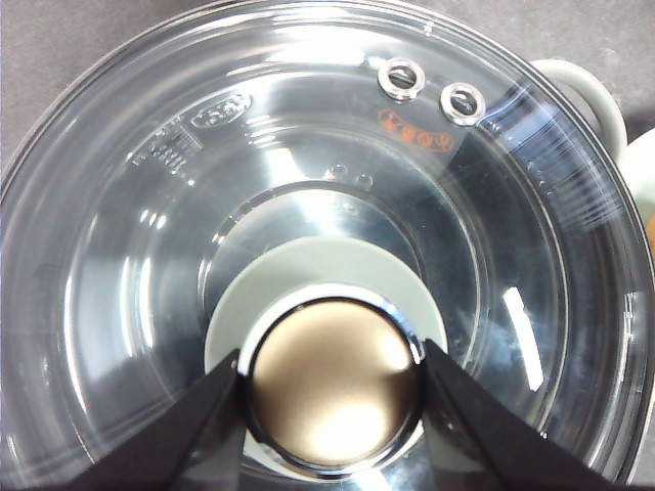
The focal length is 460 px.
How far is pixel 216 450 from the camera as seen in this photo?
0.281 feet

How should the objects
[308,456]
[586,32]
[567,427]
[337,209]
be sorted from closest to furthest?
1. [308,456]
2. [567,427]
3. [337,209]
4. [586,32]

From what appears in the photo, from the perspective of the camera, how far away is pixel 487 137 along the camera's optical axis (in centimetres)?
18.3

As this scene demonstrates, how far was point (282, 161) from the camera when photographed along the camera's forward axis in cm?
23.9

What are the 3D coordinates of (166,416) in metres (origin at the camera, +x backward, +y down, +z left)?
(-0.087, 0.032, 0.032)

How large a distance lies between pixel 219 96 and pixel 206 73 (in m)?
0.010

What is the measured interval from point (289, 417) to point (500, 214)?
0.150 meters

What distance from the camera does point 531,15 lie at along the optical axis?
12.93 inches

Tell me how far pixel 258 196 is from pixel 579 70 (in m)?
0.167

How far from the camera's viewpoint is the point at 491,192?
0.699 feet

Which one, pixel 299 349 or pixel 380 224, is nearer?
pixel 299 349

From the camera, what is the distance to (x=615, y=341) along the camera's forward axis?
182mm

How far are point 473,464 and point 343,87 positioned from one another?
5.30 inches

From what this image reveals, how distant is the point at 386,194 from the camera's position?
26.9cm

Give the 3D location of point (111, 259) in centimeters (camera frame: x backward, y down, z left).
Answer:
(-20.4, 0.6, 10.0)

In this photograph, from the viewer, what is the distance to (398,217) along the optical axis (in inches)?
10.90

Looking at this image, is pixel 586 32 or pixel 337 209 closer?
pixel 337 209

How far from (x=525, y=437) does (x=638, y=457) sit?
0.406 feet

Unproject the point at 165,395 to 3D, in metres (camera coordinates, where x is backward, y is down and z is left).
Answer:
(-0.225, 0.073, 0.084)

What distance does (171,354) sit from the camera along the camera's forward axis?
9.58 inches

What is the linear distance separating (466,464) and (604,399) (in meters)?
0.129

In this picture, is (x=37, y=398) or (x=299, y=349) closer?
(x=299, y=349)

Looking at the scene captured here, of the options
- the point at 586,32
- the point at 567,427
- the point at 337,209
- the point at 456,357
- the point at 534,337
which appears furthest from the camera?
the point at 586,32
